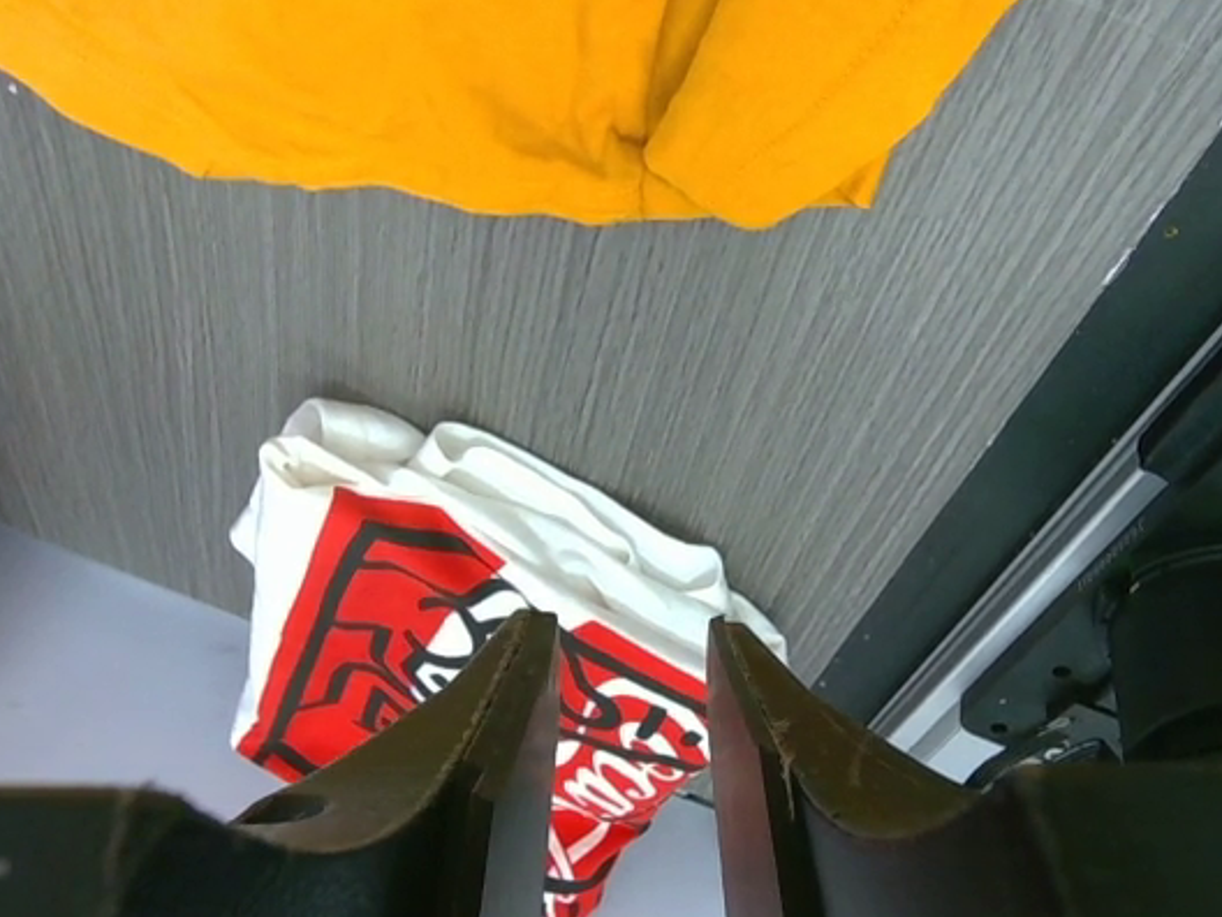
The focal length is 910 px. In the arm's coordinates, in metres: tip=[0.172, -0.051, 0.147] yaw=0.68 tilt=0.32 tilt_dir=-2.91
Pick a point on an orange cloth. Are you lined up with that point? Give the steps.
Orange cloth: at (593, 86)
Spot straight below the gripper: (775, 249)
Error right in the picture ≈ -0.048 m
Error up in the picture ≈ 0.041 m
Picture right, in the arm's axes = (cos(yaw), sin(yaw)) = (cos(0.68), sin(0.68)) = (0.778, 0.629)
Picture up, in the arm's axes = (-sin(yaw), cos(yaw)) = (-0.629, 0.778)
Move = error right × picture right + error up × picture up = -0.048 × (0.778, 0.629) + 0.041 × (-0.629, 0.778) = (-0.063, 0.002) m
Target = tip + move = (0.172, -0.051) + (-0.063, 0.002) = (0.109, -0.049) m
Length of the move = √((-0.063)² + 0.002²) = 0.063 m
Lined up (within 0.02 m)? 0.063 ≥ 0.02, so no
